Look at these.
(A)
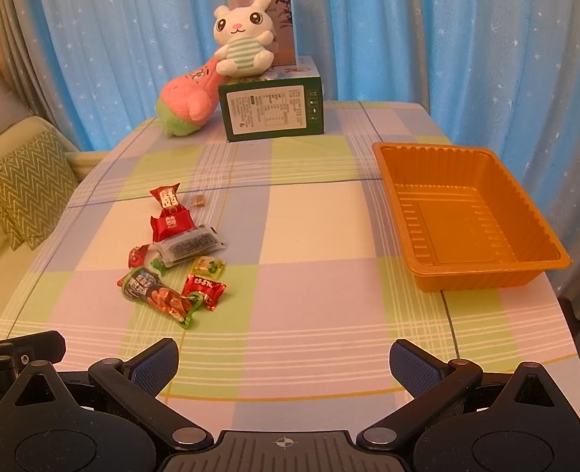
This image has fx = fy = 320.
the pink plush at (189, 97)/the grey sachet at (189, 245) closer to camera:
the grey sachet
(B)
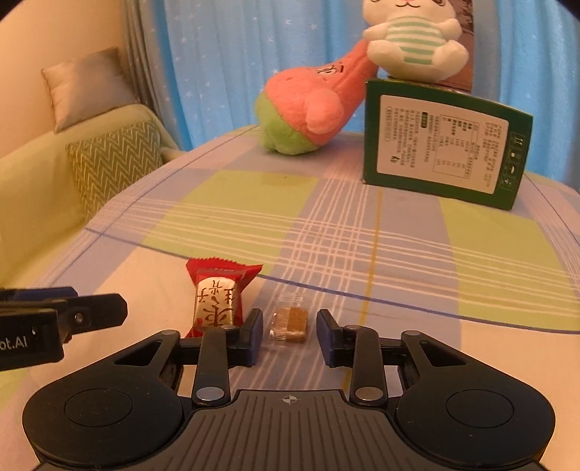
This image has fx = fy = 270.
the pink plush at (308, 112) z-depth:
31 centimetres
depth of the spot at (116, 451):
3 centimetres
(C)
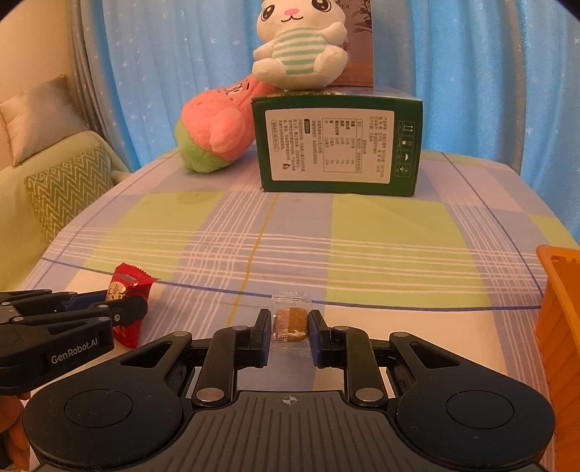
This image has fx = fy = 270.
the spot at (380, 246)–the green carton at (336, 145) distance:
13 centimetres
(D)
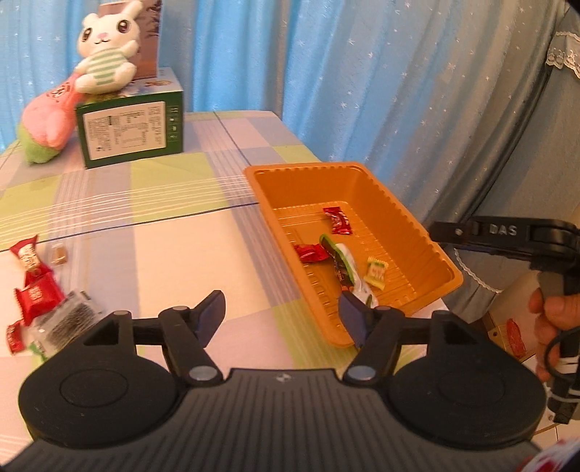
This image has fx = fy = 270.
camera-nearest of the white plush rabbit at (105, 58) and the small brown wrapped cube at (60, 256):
the small brown wrapped cube
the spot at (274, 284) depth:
32 centimetres
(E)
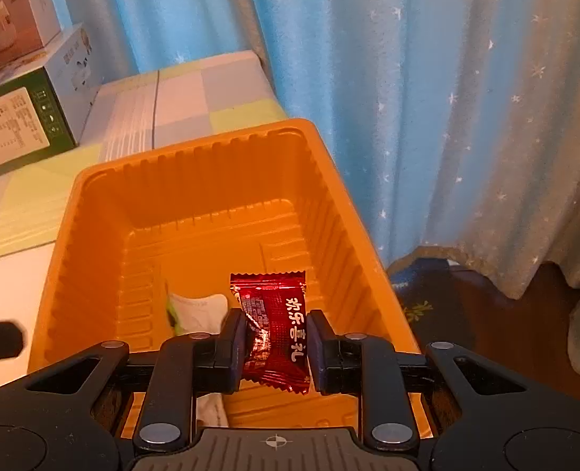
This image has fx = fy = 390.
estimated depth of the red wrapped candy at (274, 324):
14 centimetres
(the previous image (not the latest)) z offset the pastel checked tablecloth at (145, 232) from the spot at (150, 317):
8 centimetres
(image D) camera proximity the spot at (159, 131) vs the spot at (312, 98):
the spot at (159, 131)
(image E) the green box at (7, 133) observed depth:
42 centimetres
